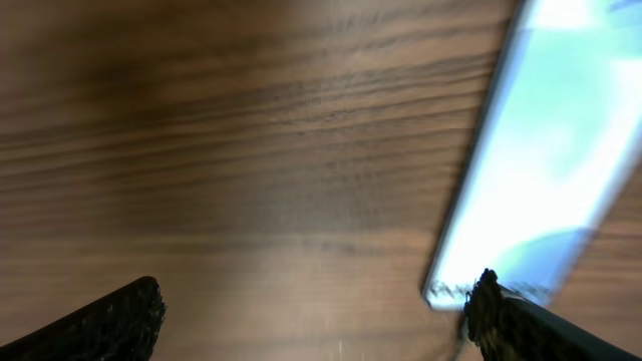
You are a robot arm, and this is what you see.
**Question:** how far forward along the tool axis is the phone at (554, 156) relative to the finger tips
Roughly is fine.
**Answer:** 6 cm.

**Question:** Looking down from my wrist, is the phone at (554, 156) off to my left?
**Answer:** Nope.

